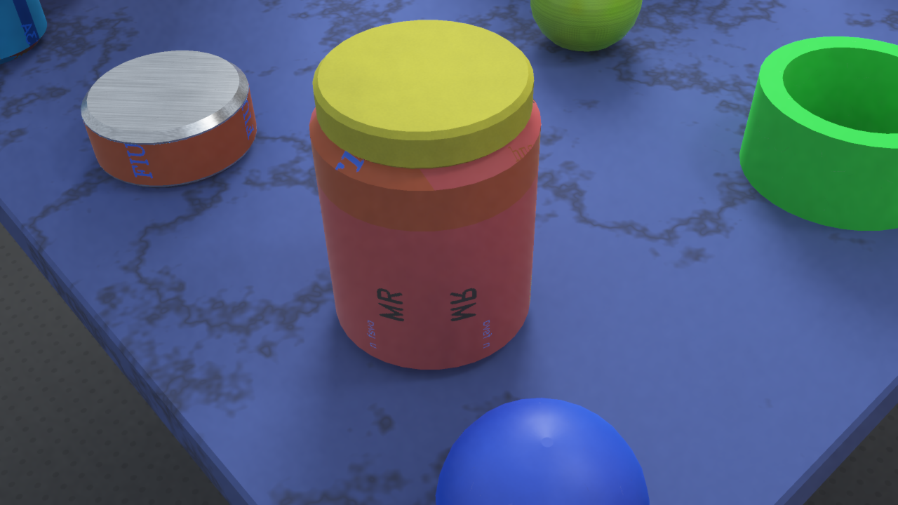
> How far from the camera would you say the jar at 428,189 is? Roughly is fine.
30 cm
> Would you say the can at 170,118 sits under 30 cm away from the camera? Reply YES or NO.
NO
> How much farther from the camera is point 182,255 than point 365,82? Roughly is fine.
11 cm
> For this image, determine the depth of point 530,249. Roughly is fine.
35 cm
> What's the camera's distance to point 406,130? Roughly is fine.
29 cm
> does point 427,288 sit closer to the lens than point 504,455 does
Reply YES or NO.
NO
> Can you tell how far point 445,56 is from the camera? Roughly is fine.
32 cm
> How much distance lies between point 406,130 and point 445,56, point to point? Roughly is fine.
5 cm
